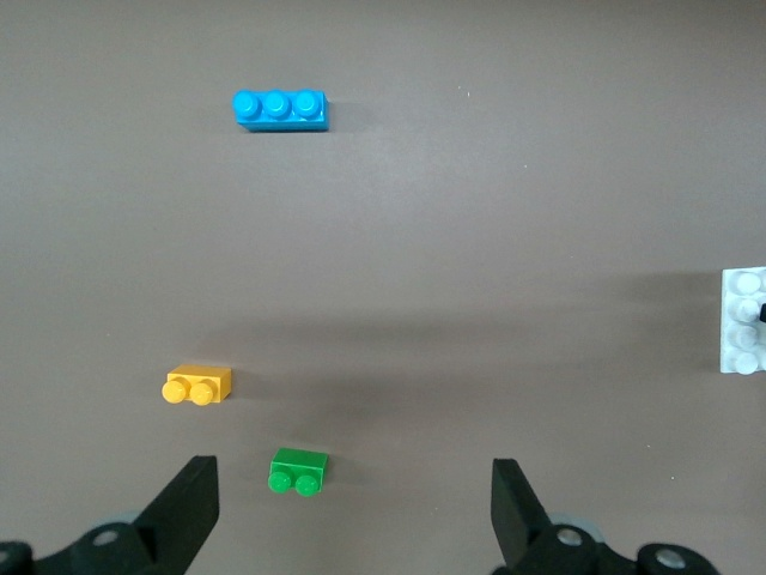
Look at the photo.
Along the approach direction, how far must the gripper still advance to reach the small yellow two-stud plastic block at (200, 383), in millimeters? Around 355 millimeters forward.
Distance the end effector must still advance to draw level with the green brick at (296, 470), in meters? Around 0.366 meters to go.
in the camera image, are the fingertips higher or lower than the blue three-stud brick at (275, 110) The fingertips are lower in the camera image.
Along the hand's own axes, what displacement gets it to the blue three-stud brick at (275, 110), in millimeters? Move 106 millimeters left, 223 millimeters up and 337 millimeters forward.
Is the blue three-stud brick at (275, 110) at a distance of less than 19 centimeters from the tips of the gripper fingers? No
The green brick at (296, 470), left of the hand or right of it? Left!
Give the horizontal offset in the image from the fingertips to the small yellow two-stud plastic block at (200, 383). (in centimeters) Estimate: 20.2 centimeters left.
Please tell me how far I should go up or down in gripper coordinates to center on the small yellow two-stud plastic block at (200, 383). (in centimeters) Shift 7.3 centimeters down.
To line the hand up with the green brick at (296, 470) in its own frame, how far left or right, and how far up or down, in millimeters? To center the green brick at (296, 470) on the tool axis, the gripper moves 97 millimeters left and 180 millimeters down.
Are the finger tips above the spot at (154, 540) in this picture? Yes.
